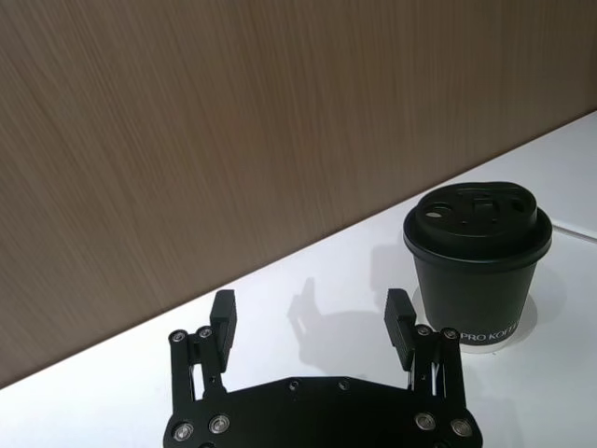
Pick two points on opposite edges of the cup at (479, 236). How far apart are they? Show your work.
Actual size ~ 11.1 cm
Endpoints: (463, 183), (509, 336)
Size in pixels = sqrt((509 - 463)**2 + (336 - 183)**2) = 160 px
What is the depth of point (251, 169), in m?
0.375
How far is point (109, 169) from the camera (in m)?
0.314
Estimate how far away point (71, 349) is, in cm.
36.0
